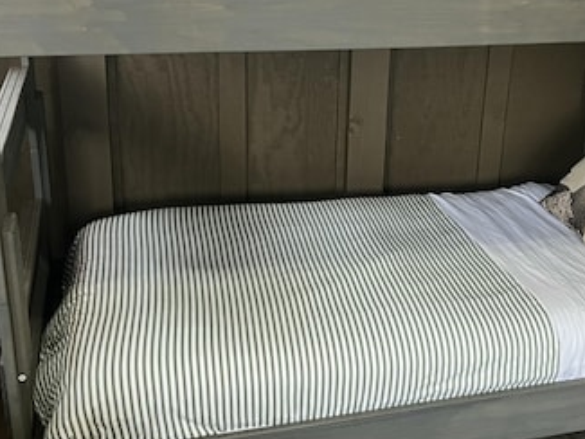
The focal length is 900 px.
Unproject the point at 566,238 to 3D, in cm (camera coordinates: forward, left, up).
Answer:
(252, -79, -6)

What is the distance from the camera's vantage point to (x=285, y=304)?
2.14 meters

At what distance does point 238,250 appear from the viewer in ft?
7.99

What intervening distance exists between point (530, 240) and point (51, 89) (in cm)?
143

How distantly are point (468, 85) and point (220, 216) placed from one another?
3.04 ft

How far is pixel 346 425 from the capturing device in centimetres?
203

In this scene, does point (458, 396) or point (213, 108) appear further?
point (213, 108)

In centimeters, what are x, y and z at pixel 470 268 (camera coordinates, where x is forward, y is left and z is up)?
(233, -47, -13)

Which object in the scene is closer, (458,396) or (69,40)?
(69,40)

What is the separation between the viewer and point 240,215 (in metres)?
2.68

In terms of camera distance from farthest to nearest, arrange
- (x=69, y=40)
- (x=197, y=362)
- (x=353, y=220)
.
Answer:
(x=353, y=220)
(x=197, y=362)
(x=69, y=40)

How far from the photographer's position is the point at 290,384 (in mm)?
1972

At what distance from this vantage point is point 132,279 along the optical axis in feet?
7.38

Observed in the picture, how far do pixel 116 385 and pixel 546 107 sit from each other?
178cm

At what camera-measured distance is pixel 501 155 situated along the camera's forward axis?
3.03 meters

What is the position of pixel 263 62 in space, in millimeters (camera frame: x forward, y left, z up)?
(2721, 86, 477)

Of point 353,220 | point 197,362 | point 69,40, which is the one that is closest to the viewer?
point 69,40

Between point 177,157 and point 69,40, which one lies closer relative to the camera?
point 69,40

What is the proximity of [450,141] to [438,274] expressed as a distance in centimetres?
79

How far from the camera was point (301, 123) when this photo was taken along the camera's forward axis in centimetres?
282

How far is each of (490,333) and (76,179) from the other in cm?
135

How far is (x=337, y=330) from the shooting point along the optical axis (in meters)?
2.05

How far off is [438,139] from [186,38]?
1.47 metres
